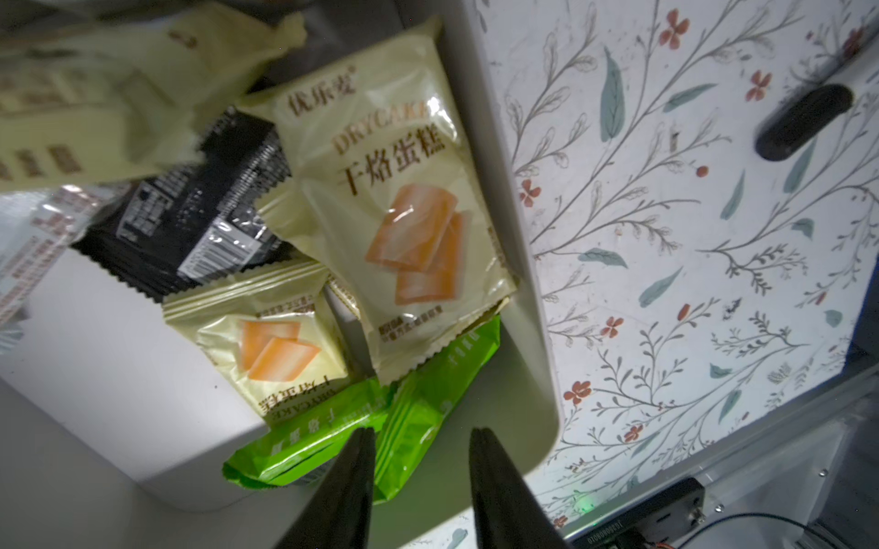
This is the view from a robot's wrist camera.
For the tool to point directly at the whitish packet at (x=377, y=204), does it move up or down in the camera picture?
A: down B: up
B: up

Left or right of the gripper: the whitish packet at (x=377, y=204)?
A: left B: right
A: left

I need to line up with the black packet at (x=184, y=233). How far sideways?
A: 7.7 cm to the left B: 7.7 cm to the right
A: 7.7 cm to the left

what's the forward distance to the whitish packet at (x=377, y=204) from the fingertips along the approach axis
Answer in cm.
1.6 cm.

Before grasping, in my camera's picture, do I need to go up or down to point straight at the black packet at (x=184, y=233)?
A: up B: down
A: up

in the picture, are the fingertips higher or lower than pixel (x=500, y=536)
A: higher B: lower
A: higher

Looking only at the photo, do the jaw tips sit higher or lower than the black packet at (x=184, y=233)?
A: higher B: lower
B: lower

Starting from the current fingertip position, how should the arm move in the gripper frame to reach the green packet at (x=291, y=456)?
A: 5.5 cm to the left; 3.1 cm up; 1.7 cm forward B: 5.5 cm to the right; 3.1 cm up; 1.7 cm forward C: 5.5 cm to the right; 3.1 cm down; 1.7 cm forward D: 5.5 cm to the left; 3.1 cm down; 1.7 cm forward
D: 5.5 cm to the left; 3.1 cm down; 1.7 cm forward

